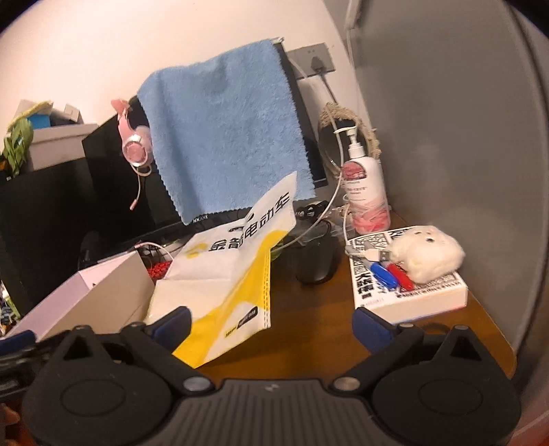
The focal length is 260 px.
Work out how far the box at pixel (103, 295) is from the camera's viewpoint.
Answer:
Estimated at 12.3in.
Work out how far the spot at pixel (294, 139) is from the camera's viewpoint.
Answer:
Estimated at 19.0in.
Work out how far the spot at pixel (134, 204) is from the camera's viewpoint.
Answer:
Estimated at 22.1in.
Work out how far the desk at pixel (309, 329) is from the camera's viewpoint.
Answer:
Estimated at 10.7in.
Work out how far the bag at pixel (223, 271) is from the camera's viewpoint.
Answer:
Estimated at 16.5in.
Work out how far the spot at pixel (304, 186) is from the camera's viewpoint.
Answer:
Estimated at 20.3in.
